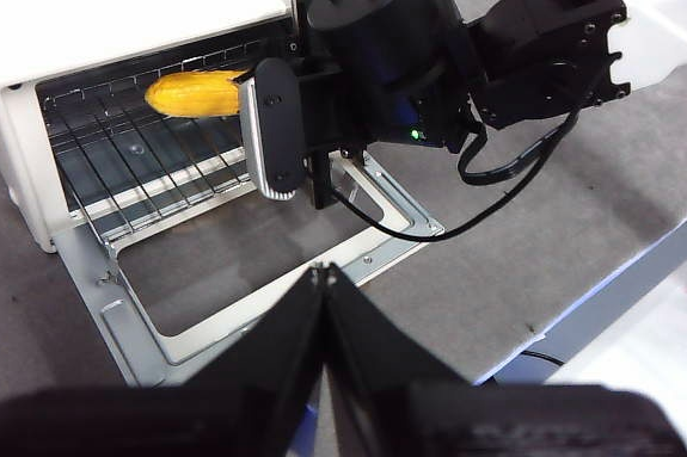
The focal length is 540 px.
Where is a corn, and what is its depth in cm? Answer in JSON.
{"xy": [188, 93], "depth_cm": 34.4}
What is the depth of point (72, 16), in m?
0.35
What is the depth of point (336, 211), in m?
0.54
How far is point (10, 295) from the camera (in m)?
0.43
